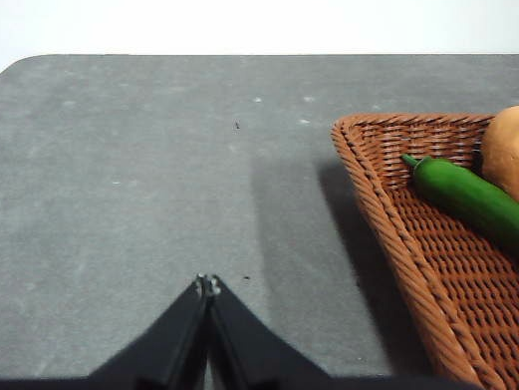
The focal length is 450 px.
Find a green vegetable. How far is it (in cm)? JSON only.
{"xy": [449, 186], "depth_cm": 32.8}
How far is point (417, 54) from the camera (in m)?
0.725
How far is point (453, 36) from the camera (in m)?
0.716
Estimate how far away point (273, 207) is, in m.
0.368
